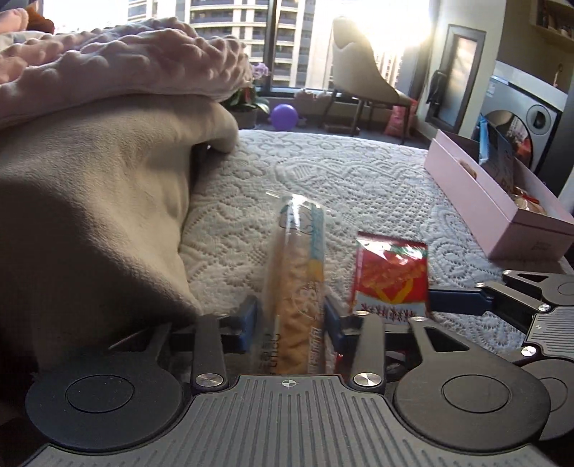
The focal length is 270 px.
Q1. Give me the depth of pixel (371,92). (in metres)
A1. Roughly 1.419 m.

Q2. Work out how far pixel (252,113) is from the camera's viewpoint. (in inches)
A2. Around 64.0 in.

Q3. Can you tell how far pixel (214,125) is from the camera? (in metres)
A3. Looks like 0.208 m.

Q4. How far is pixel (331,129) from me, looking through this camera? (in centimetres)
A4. The depth is 188.0 cm.

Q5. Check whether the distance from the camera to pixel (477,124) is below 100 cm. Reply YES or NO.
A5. NO

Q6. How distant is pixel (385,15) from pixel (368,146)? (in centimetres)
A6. About 227.7 cm, straight-line.

